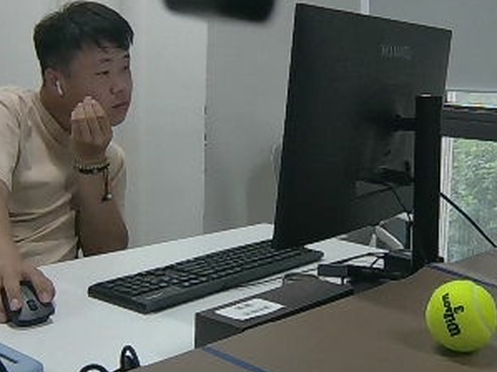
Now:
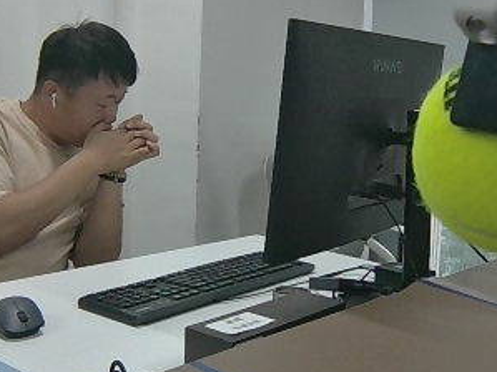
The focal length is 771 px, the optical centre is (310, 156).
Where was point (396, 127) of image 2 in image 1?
[404, 112]
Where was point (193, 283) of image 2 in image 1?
[202, 271]
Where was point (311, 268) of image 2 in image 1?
[320, 255]
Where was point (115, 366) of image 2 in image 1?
[126, 351]
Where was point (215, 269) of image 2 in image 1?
[224, 257]
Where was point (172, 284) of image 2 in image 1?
[181, 272]
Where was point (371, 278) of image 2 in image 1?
[380, 264]
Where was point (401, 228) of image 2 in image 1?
[409, 215]
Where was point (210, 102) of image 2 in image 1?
[216, 91]
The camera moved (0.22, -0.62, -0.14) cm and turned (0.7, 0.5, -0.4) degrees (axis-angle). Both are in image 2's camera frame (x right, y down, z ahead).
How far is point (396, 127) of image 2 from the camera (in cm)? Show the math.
In image 1: (404, 112)
Lens distortion: small
Without the rotation = (404, 112) rotated by (-0.7, -0.5, 0.4) degrees = (397, 122)
Disparity in y = 122 − 127 = -5 px, too small to triangulate
Depth by eye ≈ 124.0 cm
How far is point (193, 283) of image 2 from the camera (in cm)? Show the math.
In image 1: (202, 271)
Lens distortion: small
Without the rotation = (202, 271) rotated by (-0.7, -0.5, 0.4) degrees = (194, 280)
Disparity in y = 280 − 283 = -3 px, too small to triangulate
Depth by eye ≈ 130.4 cm
